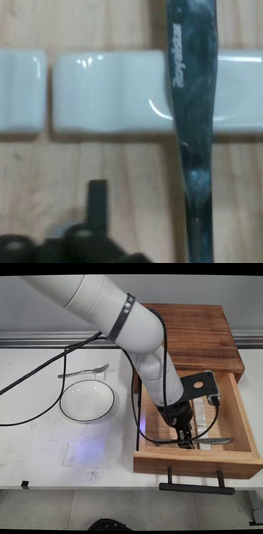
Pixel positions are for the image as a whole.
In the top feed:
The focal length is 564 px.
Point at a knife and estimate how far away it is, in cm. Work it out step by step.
Location: (192, 57)
Edge pixels: (168, 86), (216, 84)
Span in the image = √((216 − 168)² + (86 − 84)²) = 48 px
True span ≈ 1.8 cm
Distance from the camera = focal length × true span / span in the image = 564 × 1.8 / 48 = 21.2 cm
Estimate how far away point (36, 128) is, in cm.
21.9
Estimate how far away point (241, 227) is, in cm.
22.5
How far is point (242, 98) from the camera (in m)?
0.22
